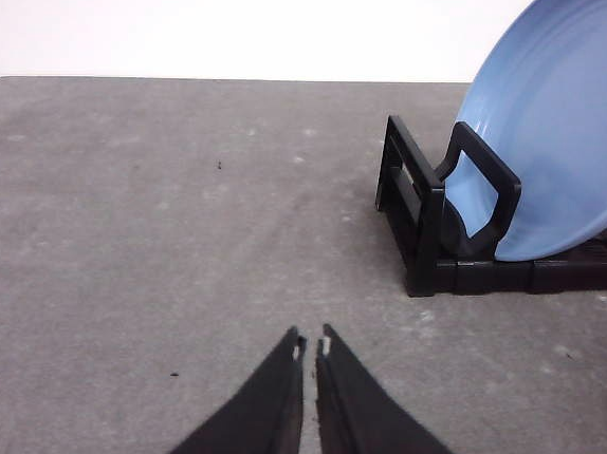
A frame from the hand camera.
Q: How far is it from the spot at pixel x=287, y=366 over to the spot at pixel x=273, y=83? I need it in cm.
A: Approximately 64.0 centimeters.
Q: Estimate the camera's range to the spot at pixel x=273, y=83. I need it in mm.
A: Approximately 694 millimeters.
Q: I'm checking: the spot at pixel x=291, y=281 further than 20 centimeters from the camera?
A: Yes.
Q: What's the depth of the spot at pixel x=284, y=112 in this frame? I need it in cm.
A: Approximately 60.0 centimeters.
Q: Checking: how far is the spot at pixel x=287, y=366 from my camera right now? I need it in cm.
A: Approximately 10.1 centimeters.
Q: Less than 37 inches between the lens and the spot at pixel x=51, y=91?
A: Yes.
